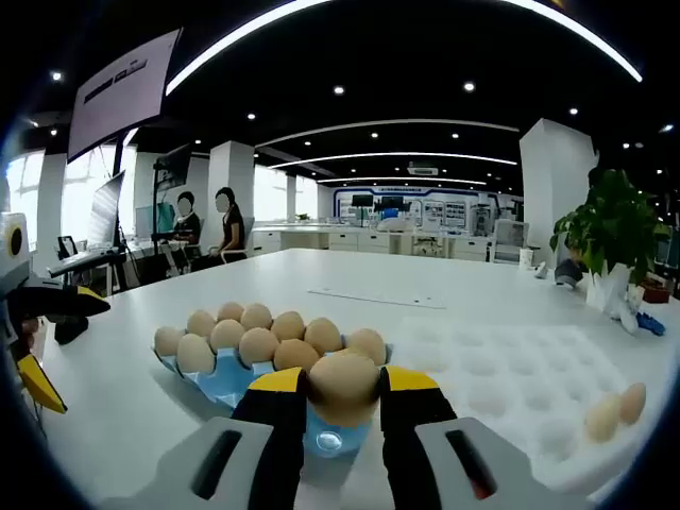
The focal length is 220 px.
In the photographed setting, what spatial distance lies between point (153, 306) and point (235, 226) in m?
1.918

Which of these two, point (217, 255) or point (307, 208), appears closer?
point (217, 255)

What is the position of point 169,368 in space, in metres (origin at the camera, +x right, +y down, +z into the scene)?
(-0.190, 0.114, 0.169)

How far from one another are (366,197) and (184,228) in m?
4.617

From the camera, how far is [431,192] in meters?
5.973

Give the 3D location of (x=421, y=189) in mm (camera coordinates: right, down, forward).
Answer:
(2269, -2171, 6042)

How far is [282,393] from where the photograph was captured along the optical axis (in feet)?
0.245

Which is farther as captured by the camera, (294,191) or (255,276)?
(294,191)

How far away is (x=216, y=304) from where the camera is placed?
401mm

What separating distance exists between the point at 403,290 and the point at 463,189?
6503 millimetres

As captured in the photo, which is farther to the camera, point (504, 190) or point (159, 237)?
point (504, 190)

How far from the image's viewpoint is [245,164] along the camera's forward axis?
4201 millimetres

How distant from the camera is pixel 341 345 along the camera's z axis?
221mm

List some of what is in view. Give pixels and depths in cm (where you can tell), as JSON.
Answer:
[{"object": "white tray", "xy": [510, 367], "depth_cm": 15.9}, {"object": "open blue cup", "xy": [327, 440], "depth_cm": 11.2}, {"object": "blue egg tray", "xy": [228, 385], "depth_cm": 16.1}, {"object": "big white table", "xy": [446, 319]}]

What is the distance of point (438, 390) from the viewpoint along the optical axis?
2.94 inches

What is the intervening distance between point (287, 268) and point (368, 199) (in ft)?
17.762

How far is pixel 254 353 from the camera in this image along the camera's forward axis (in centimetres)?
17.8

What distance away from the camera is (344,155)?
5.318m
